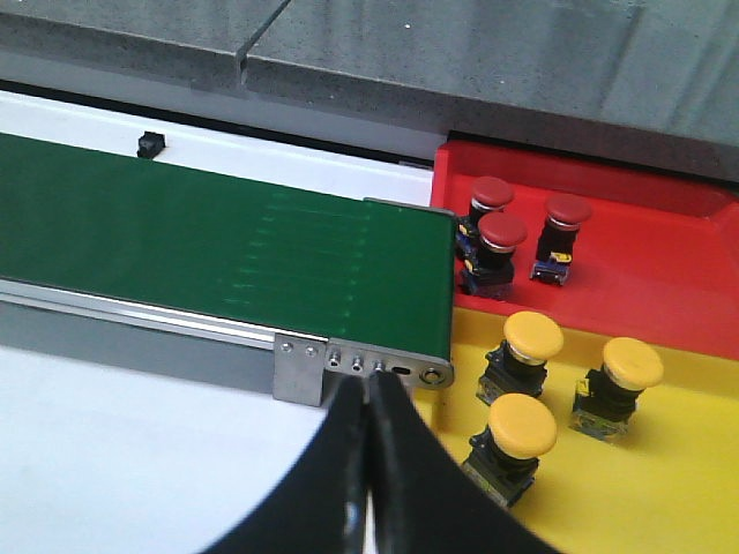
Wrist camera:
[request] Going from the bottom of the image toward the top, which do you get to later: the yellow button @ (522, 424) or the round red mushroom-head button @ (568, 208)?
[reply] the round red mushroom-head button
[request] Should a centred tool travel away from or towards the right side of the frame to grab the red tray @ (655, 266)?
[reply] towards
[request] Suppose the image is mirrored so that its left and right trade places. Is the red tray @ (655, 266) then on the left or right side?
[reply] left
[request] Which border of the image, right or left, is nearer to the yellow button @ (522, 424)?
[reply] right
